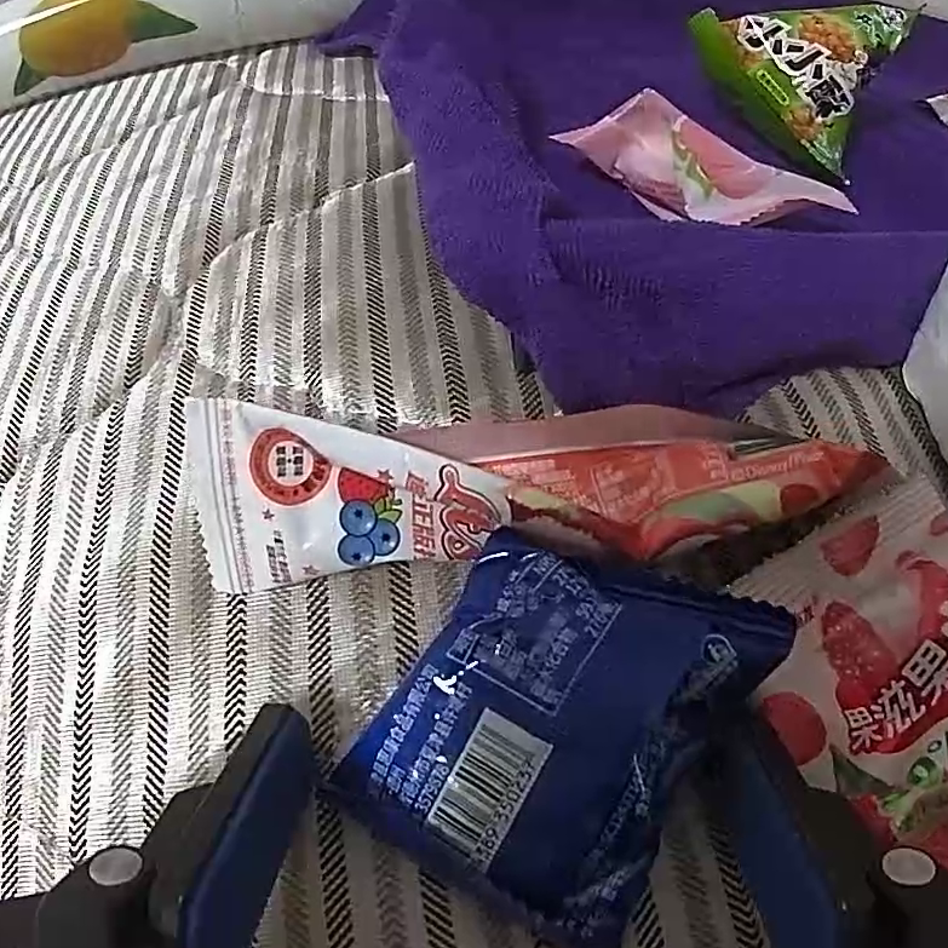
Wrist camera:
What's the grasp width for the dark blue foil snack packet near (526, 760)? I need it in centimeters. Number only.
4.3
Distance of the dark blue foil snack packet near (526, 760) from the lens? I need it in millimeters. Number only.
104
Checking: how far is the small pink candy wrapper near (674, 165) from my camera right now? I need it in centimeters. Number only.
16.1
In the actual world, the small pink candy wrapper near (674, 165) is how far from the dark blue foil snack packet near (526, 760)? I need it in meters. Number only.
0.138
